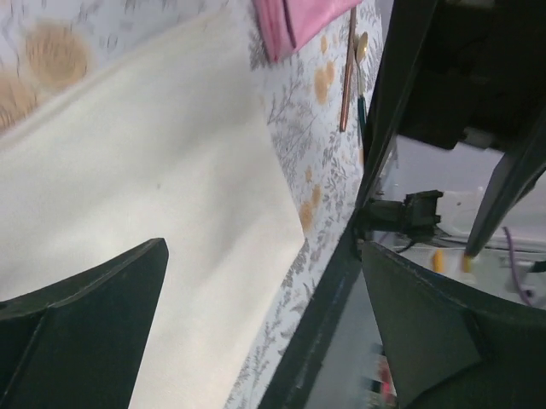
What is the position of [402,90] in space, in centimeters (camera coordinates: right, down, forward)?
(7.3, -6.2, 17.7)

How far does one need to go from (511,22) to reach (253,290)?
26.9cm

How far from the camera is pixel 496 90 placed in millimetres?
186

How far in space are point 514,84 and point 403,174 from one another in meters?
0.757

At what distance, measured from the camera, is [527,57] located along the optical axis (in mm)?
168

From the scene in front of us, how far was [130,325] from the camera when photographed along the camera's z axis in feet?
0.369

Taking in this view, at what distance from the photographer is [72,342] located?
7.9 cm

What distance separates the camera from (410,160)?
867 mm

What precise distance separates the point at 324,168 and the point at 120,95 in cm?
31.8

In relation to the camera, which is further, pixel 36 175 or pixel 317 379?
pixel 317 379

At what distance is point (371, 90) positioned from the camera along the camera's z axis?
643 mm

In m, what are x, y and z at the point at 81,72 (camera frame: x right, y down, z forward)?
(-0.095, -0.069, 0.170)

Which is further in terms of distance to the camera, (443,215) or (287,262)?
(443,215)

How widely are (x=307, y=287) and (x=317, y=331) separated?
9.1 centimetres

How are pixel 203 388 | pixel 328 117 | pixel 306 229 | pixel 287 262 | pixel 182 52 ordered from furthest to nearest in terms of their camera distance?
pixel 328 117 > pixel 306 229 > pixel 287 262 > pixel 203 388 > pixel 182 52

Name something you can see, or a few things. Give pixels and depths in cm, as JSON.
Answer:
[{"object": "napkin", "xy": [171, 179], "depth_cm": 22.4}, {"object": "teal-handled spoon", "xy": [362, 98], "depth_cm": 57.2}, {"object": "copper knife", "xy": [345, 81], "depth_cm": 51.1}]

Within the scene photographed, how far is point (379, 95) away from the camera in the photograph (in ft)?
0.601

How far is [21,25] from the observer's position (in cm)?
14.7
